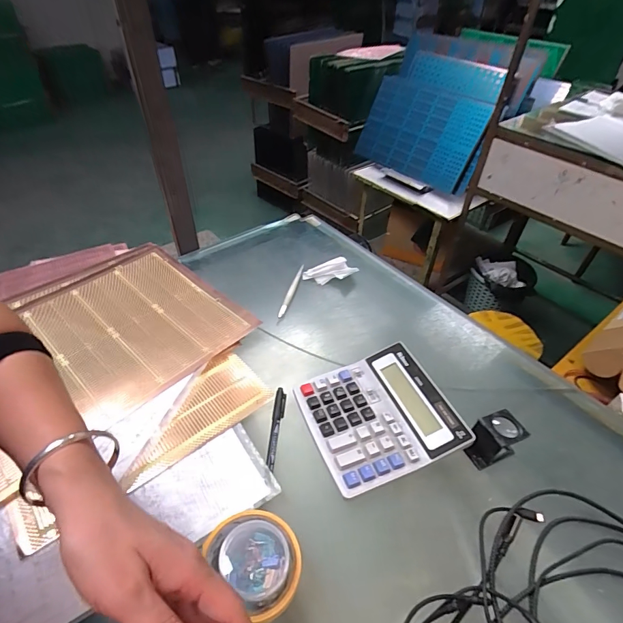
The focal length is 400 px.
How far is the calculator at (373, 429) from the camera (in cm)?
48.1
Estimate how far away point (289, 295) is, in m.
0.669
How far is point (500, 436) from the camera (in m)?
0.436
